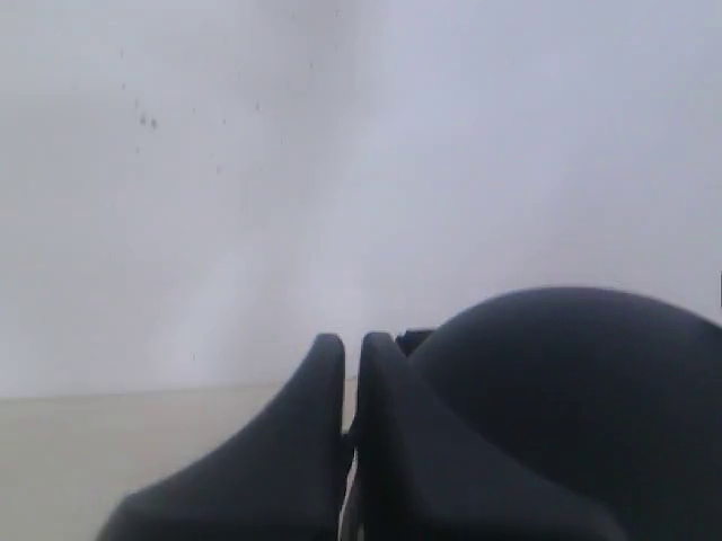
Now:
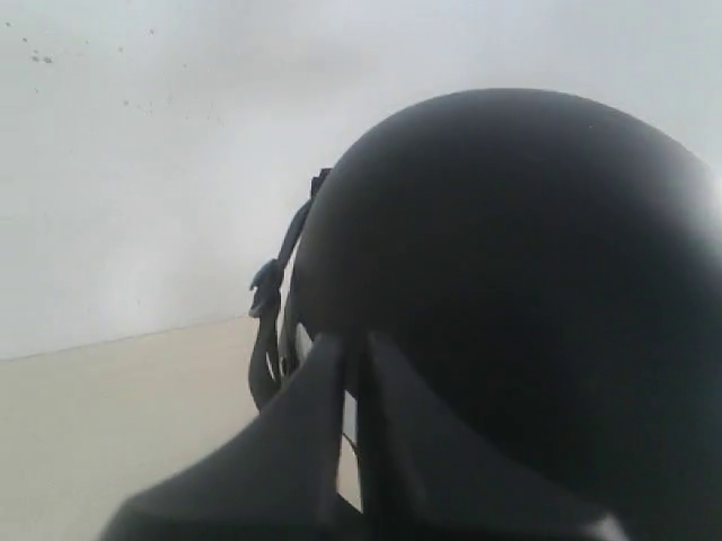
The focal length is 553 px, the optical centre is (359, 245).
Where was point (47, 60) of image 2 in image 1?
[153, 122]
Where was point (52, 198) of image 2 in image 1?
[134, 248]
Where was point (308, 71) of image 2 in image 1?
[400, 154]
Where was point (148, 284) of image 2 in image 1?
[209, 336]
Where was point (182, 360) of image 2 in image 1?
[229, 417]
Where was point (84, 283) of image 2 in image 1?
[149, 329]
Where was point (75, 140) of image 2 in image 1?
[165, 197]
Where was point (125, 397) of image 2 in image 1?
[170, 451]
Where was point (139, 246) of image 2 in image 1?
[207, 300]
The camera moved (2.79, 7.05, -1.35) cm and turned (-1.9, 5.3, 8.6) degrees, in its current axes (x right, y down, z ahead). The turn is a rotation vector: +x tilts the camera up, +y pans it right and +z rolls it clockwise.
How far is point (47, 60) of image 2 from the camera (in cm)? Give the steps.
Same point in image 1: (153, 122)
Lens distortion: small
Without the rotation = (153, 122) rotated by (1.9, -5.3, -8.6) degrees = (72, 135)
Parallax in y = 135 - 60 = 75 px
Pixels from centre = 135 - 245 = -110 px
Depth = (focal length * move down - pixels from centre * move ahead) / parallax = (553 * 7.05 - (-110) * (-1.35)) / 75 = (3898.65 - 148.5) / 75 = 3750.15 / 75 = 50.0 cm
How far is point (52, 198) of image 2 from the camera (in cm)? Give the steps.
Same point in image 1: (134, 248)
Lens distortion: small
Without the rotation = (134, 248) rotated by (1.9, -5.3, -8.6) degrees = (74, 268)
Parallax in y = 268 - 198 = 70 px
Pixels from centre = 268 - 245 = 23 px
Depth = (focal length * move down - pixels from centre * move ahead) / parallax = (553 * 7.05 - 23 * (-1.35)) / 70 = (3898.65 - (-31.05)) / 70 = 3929.7 / 70 = 56.1 cm
